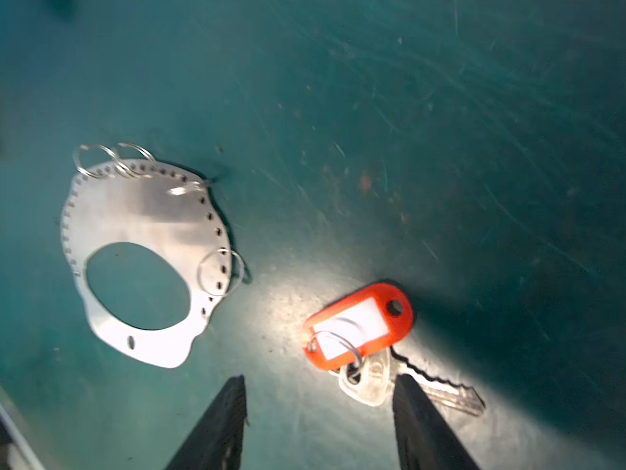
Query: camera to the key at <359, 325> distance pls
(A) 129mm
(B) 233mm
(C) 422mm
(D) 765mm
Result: (A)
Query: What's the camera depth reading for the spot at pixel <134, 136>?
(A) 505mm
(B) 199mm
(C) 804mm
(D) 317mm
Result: (B)
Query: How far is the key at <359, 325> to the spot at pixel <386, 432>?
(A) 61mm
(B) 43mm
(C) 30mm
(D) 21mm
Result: (B)
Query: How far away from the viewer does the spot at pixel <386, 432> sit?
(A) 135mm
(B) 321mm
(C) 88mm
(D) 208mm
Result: (A)
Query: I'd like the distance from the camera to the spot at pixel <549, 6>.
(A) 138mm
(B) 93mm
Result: (B)
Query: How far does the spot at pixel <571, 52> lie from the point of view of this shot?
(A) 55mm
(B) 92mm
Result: (B)
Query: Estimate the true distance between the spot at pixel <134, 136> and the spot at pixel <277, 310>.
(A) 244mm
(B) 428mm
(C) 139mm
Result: (C)
